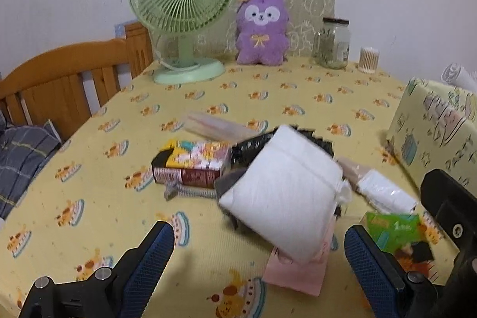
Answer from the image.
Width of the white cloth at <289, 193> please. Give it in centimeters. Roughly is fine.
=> Roughly 7 cm.
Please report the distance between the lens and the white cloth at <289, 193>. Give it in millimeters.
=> I'd say 155 mm.
